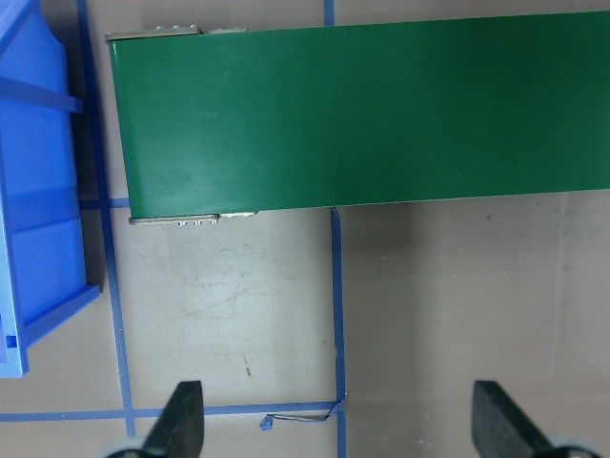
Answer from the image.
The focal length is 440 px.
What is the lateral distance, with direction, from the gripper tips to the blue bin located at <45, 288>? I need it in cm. left by 24.7 cm
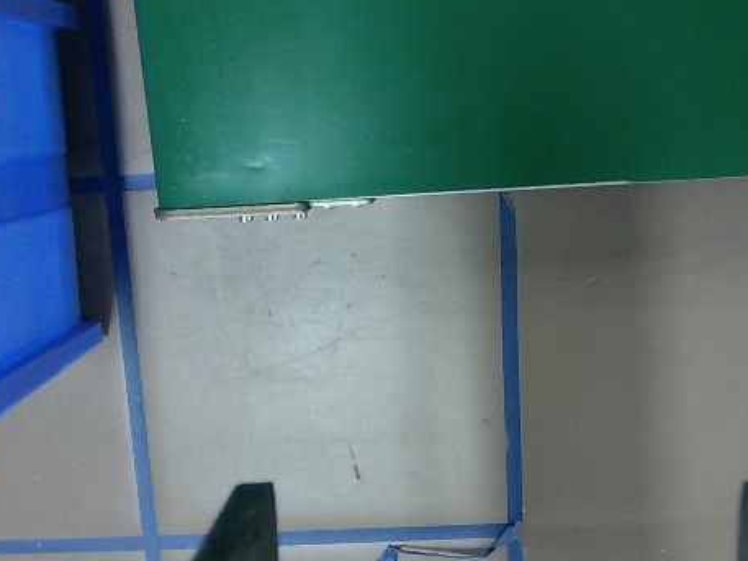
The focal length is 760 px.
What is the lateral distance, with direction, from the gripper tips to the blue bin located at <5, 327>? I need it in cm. left by 24.5 cm
